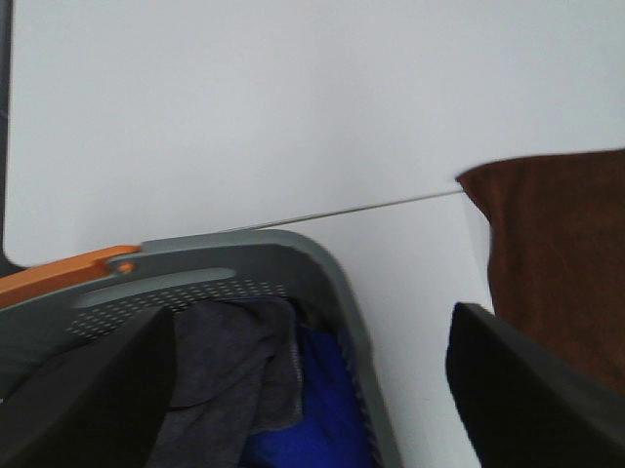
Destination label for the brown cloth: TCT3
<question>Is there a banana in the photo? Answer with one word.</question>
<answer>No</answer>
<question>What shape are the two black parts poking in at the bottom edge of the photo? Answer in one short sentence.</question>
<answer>They are rounded at the tips, like blunt fingers.</answer>
<question>What distance separates point x=365, y=290 from the camera in cm?</question>
<answer>46.9</answer>
<question>Determine whether point x=491, y=32 is located at a distance greater than 45 centimetres from the camera.</question>
<answer>yes</answer>
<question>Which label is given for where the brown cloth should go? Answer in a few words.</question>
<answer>TCT3</answer>
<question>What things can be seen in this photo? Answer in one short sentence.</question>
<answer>There is a grey basket with dark grey and blue cloth in it, a brown cloth, a white surface and two black gripper fingers.</answer>
